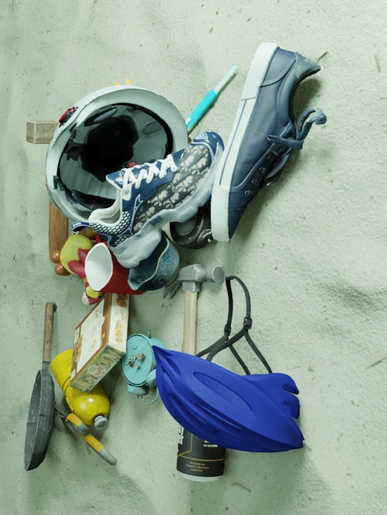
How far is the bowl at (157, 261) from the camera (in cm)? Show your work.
Edge pixels: (173, 243), (133, 289)
Real span across the line of sight ~ 10.3 cm
Span in the image = sqrt((173 - 133)**2 + (289 - 243)**2) = 61 px
Focal length ~ 660 px
Depth = focal length * real span / span in the image = 660 * 10.3 / 61 = 111.4 cm
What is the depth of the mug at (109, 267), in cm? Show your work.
Edge pixels: (95, 243), (141, 293)
Real span across the line of sight ~ 12.2 cm
Span in the image = sqrt((141 - 95)**2 + (293 - 243)**2) = 68 px
Depth = focal length * real span / span in the image = 660 * 12.2 / 68 = 118.4 cm
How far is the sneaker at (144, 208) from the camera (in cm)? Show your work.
Edge pixels: (105, 240), (218, 134)
Real span across the line of sight ~ 24.5 cm
Span in the image = sqrt((218 - 105)**2 + (240 - 134)**2) = 155 px
Depth = focal length * real span / span in the image = 660 * 24.5 / 155 = 104.3 cm
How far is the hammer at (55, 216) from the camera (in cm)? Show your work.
Edge pixels: (36, 120), (51, 256)
Real span across the line of sight ~ 28.2 cm
Span in the image = sqrt((51 - 36)**2 + (256 - 120)**2) = 137 px
Depth = focal length * real span / span in the image = 660 * 28.2 / 137 = 135.9 cm
